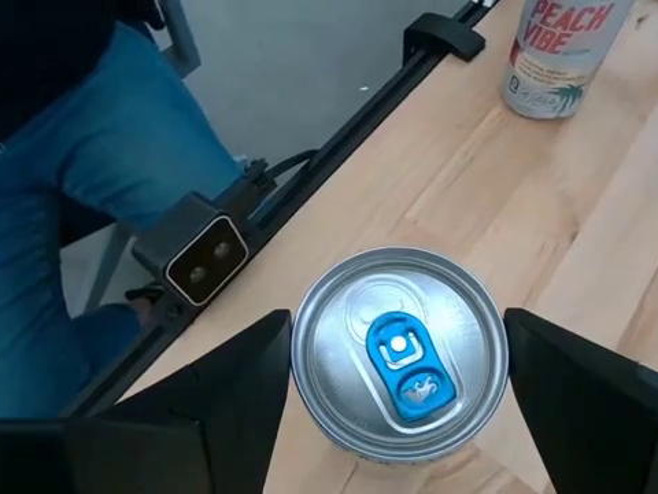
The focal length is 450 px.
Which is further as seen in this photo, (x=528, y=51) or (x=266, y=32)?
(x=266, y=32)

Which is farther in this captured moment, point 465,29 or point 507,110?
point 465,29

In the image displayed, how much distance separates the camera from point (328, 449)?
21.9 cm

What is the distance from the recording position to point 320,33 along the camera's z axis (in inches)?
62.27

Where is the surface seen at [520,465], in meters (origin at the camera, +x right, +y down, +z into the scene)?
(0.092, 0.105, 0.206)

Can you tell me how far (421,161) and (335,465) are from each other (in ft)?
0.626

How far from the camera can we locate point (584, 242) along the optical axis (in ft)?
0.838

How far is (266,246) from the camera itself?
27.5cm

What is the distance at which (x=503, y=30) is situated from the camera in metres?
0.347

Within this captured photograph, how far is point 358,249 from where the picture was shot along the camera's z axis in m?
0.268

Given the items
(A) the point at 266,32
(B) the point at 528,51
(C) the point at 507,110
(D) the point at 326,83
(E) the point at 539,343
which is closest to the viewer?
(E) the point at 539,343

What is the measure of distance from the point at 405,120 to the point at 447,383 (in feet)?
0.814

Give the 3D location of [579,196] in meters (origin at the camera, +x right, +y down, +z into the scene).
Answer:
(0.158, -0.032, 0.270)

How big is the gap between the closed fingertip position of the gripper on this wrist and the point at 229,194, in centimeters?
16.2

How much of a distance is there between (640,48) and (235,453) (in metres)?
0.405

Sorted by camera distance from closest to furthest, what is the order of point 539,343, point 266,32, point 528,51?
point 539,343 < point 528,51 < point 266,32

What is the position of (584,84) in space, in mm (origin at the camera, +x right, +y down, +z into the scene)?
(163, -104, 272)

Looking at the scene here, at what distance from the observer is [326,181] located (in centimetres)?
29.4

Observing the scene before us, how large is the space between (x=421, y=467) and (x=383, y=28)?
5.323ft

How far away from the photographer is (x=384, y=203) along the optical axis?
0.924 feet

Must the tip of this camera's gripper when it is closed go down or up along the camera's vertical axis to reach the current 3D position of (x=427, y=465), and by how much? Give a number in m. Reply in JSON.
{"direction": "down", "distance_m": 0.086}

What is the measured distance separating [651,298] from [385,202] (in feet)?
0.532

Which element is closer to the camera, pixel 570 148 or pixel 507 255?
pixel 507 255

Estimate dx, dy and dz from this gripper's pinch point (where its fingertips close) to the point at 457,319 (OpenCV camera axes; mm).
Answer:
(12, -2, -2)

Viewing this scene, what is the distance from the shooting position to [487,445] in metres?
0.211

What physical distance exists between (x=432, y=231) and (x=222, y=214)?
0.124 m

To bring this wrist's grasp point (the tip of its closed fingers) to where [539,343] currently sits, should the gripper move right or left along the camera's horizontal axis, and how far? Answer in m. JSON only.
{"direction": "right", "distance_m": 0.023}
